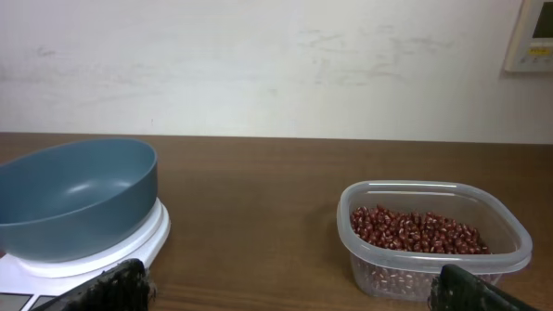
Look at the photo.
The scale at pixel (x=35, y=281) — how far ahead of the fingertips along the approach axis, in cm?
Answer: 13.9
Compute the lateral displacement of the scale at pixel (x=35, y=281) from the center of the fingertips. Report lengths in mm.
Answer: 247 left
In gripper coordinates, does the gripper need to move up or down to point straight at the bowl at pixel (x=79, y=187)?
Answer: down
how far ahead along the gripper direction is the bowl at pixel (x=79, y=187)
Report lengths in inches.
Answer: 10.0
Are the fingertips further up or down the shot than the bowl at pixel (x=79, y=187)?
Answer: down
